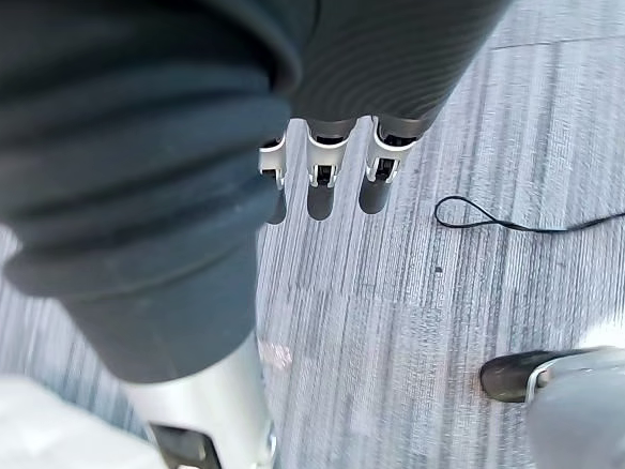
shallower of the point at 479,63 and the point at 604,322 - The point at 604,322.
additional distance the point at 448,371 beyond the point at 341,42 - 46.0 cm.
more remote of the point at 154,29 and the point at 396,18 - The point at 396,18.
